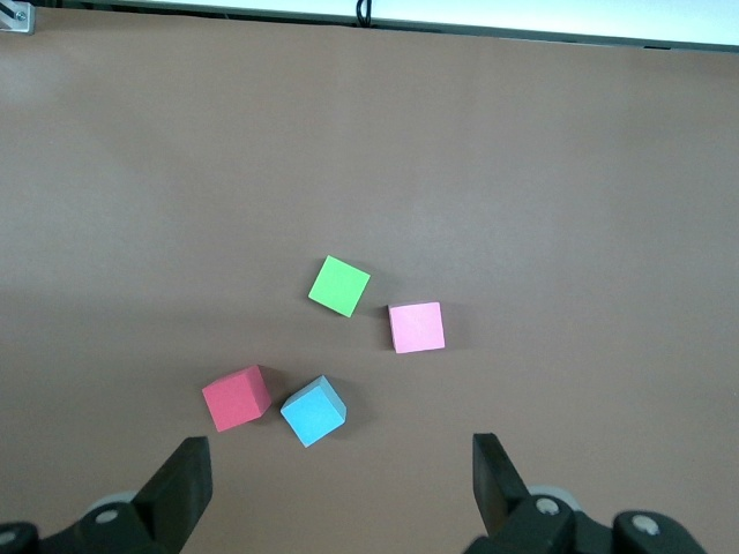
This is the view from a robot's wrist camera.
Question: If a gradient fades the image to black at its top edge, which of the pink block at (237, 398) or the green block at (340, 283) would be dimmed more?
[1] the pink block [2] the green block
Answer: [2]

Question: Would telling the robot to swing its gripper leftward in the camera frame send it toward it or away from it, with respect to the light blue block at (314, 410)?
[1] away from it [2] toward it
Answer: [2]

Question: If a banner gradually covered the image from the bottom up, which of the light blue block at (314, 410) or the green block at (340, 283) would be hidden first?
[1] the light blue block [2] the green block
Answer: [1]

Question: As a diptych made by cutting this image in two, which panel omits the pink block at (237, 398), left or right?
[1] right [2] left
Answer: [1]

